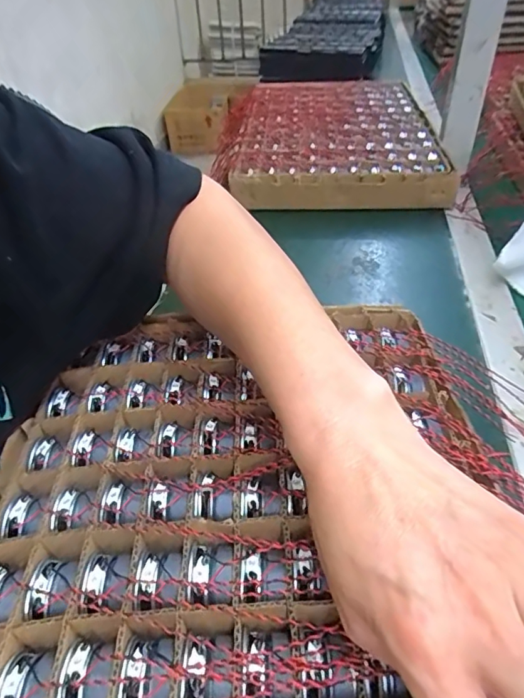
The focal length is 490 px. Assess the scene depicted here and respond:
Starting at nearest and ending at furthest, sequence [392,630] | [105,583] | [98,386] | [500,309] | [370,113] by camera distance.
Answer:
[392,630], [105,583], [98,386], [500,309], [370,113]

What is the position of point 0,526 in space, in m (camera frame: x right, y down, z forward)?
(-0.141, 0.095, 0.262)

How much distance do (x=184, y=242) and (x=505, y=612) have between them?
0.248 m

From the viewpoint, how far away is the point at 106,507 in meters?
0.268

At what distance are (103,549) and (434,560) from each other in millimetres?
174

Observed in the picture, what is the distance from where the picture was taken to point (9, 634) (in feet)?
0.724

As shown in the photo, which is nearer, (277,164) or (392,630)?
(392,630)

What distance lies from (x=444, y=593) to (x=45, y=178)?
0.847ft

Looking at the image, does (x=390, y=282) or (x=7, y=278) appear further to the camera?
(x=390, y=282)

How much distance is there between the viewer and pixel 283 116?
795mm

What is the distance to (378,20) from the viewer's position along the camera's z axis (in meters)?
1.237

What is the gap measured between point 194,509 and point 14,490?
0.106 m

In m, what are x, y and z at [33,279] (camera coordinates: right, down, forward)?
(-0.124, -0.038, 0.265)

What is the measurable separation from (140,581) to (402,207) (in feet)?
1.699

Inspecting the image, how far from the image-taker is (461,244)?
56.0 centimetres

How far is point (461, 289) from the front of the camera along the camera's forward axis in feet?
1.584

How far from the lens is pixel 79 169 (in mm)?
272

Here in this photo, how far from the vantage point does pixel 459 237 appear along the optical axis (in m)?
0.571

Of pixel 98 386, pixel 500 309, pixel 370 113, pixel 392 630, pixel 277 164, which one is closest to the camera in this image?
pixel 392 630

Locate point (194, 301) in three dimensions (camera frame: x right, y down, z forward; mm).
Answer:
(-43, -30, 314)

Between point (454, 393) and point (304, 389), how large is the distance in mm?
150

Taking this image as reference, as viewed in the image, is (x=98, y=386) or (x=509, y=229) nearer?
(x=98, y=386)

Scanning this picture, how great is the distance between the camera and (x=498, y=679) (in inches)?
5.95
